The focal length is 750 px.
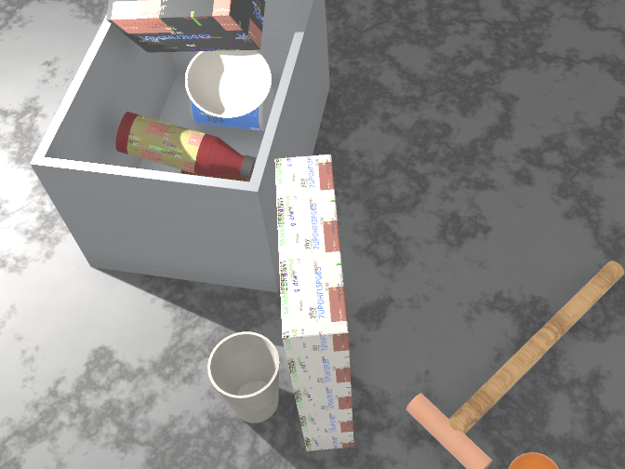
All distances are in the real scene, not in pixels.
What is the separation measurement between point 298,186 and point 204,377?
33.3 centimetres

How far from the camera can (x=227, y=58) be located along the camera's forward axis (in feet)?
3.41

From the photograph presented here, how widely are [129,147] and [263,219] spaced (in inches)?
9.37

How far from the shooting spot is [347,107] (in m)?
1.17

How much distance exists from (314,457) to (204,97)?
19.35 inches

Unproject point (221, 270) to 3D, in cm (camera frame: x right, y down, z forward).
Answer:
(-11.6, 4.6, 97.2)

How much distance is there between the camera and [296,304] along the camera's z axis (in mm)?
644

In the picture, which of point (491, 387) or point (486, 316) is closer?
point (491, 387)

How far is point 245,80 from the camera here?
40.86 inches

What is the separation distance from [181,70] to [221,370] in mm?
560

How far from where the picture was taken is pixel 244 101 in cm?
102.7

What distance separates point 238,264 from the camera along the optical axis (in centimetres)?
95.1

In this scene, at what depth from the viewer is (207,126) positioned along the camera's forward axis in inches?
45.70

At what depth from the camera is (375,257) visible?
1014mm

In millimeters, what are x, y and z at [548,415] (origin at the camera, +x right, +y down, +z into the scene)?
(278, 214, 877)

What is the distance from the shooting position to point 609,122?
1121 millimetres

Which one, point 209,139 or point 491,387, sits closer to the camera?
point 491,387

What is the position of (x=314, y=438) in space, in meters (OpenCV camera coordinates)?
(0.003, 0.227, 0.839)

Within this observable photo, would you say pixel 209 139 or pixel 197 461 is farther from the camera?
pixel 209 139

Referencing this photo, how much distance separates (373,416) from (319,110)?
0.47 meters

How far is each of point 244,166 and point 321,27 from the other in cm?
23.7
